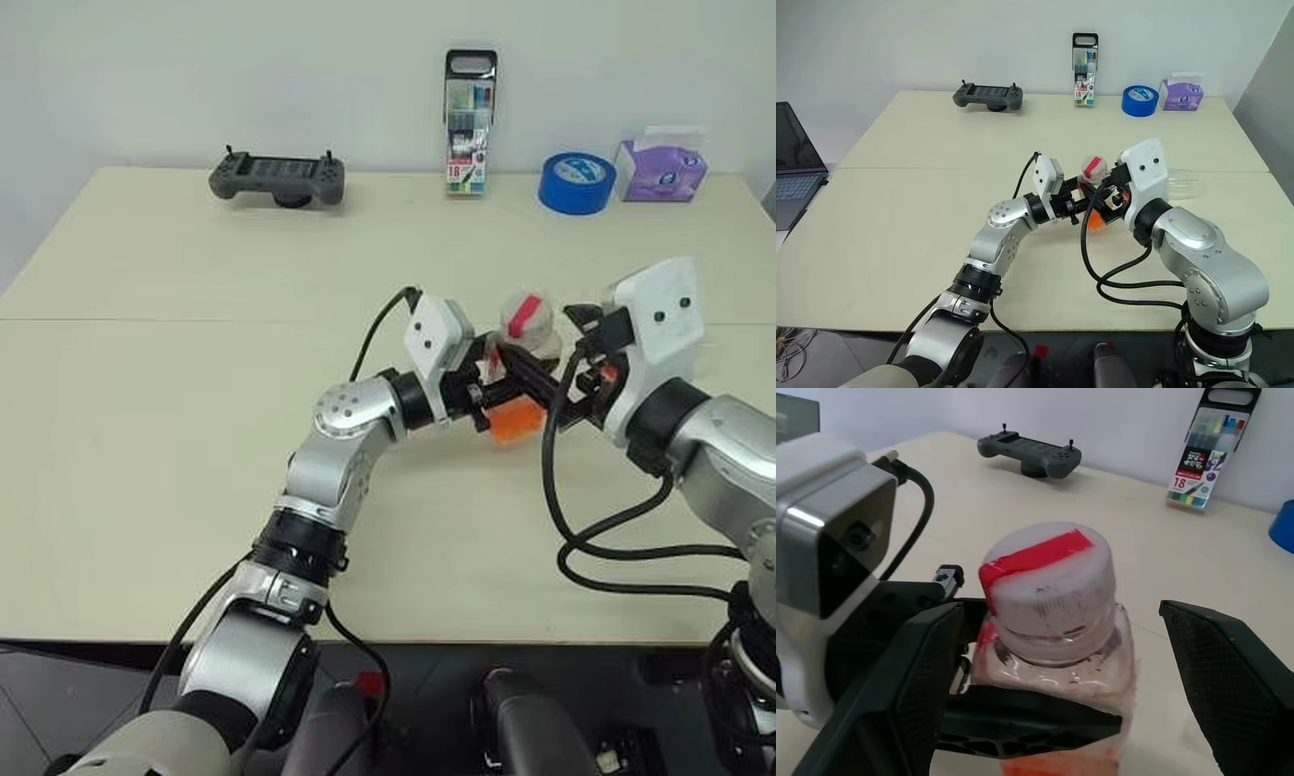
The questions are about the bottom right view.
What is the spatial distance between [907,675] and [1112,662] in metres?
0.06

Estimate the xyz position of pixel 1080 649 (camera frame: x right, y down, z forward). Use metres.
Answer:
(0.015, 0.021, 0.098)

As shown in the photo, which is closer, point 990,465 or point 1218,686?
point 1218,686

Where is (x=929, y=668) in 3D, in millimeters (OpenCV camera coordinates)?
(-24, 20, 73)

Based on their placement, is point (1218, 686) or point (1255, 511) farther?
point (1255, 511)

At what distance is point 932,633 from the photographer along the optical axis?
76 mm

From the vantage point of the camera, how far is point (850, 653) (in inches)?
4.46

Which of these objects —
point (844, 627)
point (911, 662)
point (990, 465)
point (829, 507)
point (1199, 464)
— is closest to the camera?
point (911, 662)

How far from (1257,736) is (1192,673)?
0.02 meters

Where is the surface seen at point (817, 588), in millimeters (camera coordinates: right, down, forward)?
(-63, 2, 93)

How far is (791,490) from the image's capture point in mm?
87

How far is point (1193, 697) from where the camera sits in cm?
8.1

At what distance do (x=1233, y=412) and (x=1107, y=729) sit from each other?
0.59m

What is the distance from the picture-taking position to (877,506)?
0.349 ft

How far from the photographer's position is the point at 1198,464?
52.1 cm

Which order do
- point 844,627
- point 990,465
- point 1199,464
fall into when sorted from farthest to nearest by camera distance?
point 990,465 → point 1199,464 → point 844,627

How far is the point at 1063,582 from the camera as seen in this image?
3.41 inches

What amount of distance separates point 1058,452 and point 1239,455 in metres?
0.31

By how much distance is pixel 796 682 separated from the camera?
111 mm

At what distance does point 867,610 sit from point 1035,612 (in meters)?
0.07

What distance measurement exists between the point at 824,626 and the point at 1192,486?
56.4 centimetres

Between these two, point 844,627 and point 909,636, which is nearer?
point 909,636

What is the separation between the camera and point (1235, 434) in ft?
1.64
